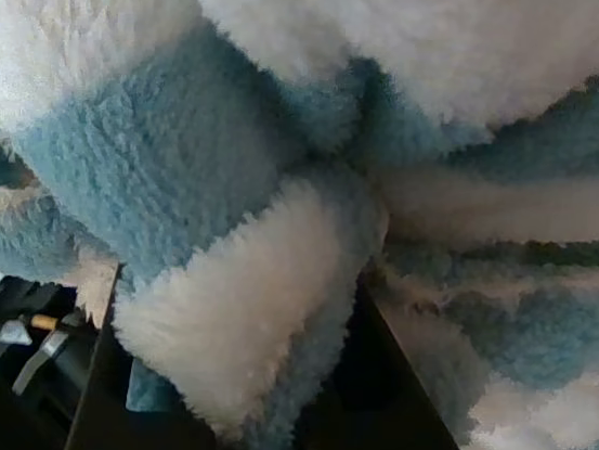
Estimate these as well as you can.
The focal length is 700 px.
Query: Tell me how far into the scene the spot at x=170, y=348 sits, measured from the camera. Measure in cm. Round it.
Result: 8 cm.
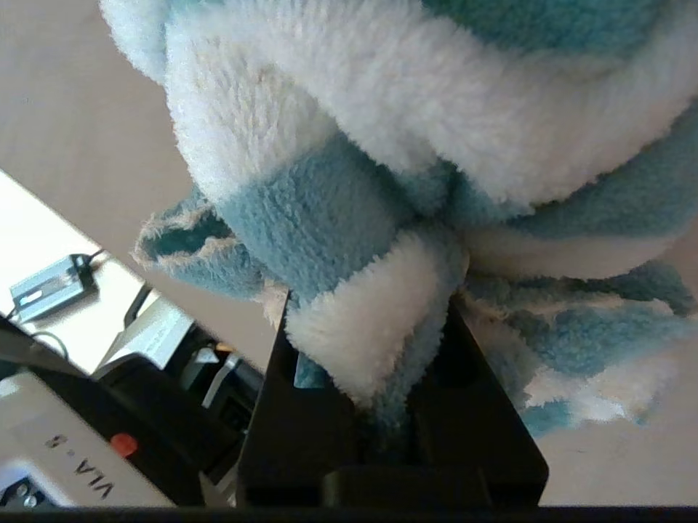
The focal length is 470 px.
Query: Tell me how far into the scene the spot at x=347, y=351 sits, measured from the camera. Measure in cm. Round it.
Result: 8 cm.
